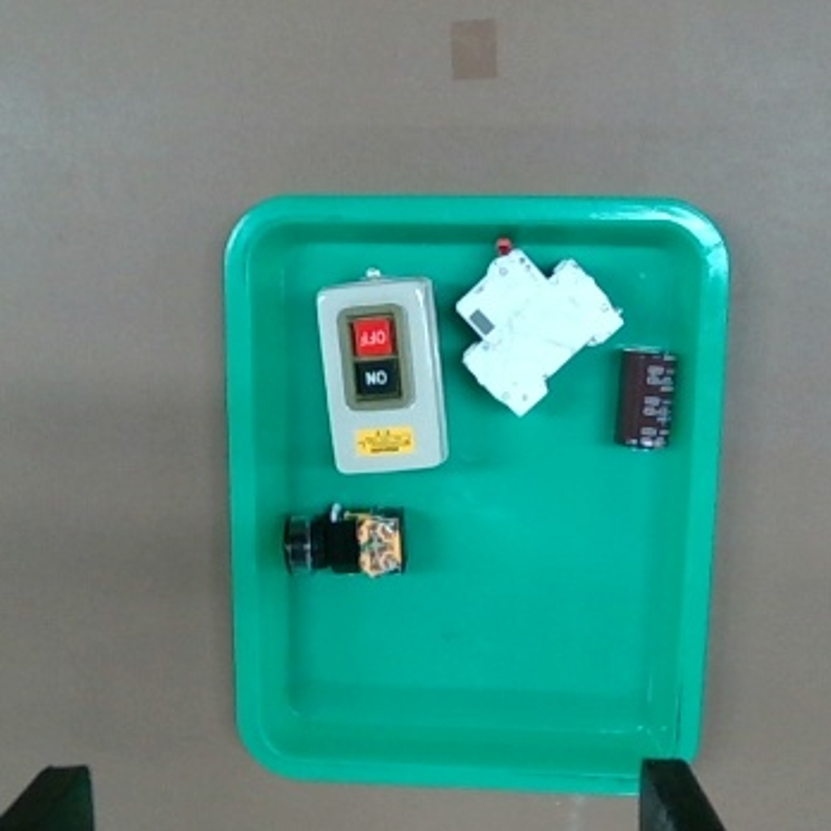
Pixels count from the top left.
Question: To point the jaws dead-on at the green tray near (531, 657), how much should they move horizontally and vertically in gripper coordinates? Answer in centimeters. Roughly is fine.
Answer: It's 7 cm to the right and 10 cm down.

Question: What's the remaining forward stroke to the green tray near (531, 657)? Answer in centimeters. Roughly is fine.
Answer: That'd be 37 cm.

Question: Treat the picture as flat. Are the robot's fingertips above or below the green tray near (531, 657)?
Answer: In the picture, the robot's fingertips are below the green tray near (531, 657).

